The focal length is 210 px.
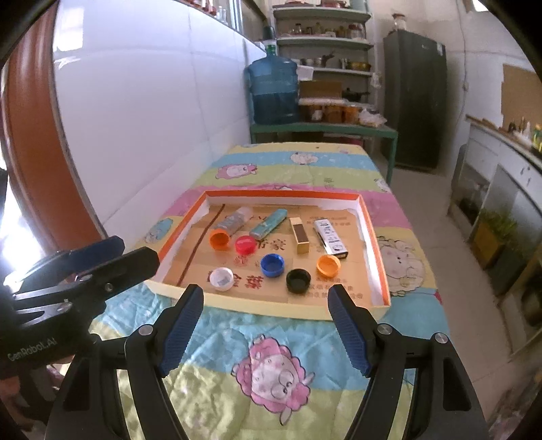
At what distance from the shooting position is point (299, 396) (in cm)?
14.8

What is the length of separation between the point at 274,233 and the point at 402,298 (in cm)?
21.0

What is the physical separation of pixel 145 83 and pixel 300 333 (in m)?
0.513

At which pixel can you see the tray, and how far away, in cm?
[281, 194], 37.7 cm

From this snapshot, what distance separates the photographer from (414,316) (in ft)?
0.622

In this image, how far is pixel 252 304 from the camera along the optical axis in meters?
0.205

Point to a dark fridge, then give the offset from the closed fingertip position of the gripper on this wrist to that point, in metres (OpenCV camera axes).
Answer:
(415, 95), offset (1.364, -1.297, 1.115)

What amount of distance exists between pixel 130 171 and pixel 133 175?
1.2 cm

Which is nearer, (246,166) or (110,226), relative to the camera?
(110,226)

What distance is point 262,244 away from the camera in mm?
305

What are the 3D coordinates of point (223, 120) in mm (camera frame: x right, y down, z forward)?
(-166, -422, 698)

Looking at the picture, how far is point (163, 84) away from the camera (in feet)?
1.140

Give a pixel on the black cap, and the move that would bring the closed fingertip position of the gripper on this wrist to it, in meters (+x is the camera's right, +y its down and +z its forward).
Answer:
[298,280], offset (0.037, 0.022, 0.118)

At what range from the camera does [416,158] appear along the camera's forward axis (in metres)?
1.643

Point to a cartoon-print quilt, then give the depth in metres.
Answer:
[271, 372], 0.170 metres

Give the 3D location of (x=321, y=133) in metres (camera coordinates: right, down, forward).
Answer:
(0.471, -0.862, 1.639)

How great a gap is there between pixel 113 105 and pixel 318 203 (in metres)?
0.419

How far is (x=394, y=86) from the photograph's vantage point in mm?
1314

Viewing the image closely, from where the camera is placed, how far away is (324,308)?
191mm

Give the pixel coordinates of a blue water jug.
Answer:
[273,91]

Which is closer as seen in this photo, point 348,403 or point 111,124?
point 348,403

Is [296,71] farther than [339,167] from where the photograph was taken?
Yes

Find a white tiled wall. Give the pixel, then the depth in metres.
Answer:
(152,118), 0.349 metres
